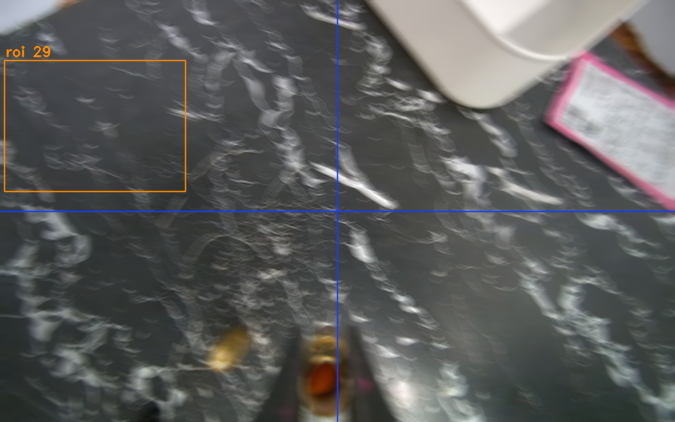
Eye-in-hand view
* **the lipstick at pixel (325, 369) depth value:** 8.0 cm.
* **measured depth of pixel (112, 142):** 20.3 cm.
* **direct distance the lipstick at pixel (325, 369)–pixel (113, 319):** 19.3 cm.
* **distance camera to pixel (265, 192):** 20.7 cm.
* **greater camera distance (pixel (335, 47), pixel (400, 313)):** Pixel (335, 47).
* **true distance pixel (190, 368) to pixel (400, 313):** 16.8 cm.
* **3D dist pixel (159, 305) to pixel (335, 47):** 26.8 cm.
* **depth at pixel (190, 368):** 17.8 cm.
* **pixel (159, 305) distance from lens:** 18.4 cm.
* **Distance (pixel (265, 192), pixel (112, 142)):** 13.8 cm.
